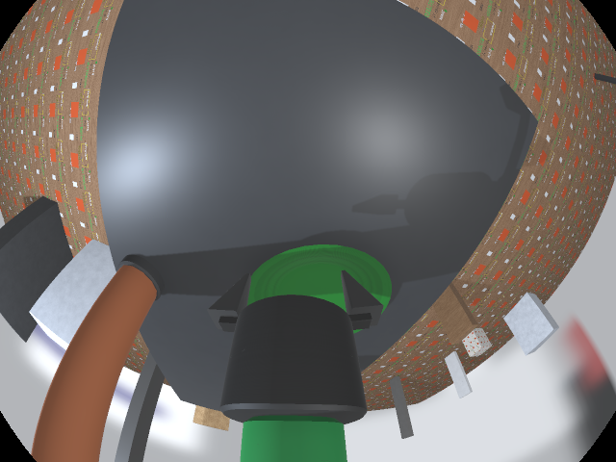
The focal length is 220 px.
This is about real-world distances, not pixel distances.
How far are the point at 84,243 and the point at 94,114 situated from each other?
1136 millimetres

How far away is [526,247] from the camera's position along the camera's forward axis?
1362 mm

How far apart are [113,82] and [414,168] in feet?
1.22

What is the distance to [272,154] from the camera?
0.21 m

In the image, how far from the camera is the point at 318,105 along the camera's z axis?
187 mm

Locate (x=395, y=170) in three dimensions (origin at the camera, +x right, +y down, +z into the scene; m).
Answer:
(0.094, -0.065, 0.222)

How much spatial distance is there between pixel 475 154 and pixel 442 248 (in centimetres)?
14.1

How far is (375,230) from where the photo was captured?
26.1cm

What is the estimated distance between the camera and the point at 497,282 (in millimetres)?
1564

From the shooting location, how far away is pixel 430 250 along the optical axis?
0.28 metres

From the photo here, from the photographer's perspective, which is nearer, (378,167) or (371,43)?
(371,43)

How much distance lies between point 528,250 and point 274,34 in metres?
2.53

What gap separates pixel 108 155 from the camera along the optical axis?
192mm

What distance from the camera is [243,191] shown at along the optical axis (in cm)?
23.0

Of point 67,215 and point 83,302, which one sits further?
point 67,215

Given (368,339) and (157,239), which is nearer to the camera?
(157,239)

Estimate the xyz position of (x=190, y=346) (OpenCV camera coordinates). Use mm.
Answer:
(-271, 264, 412)
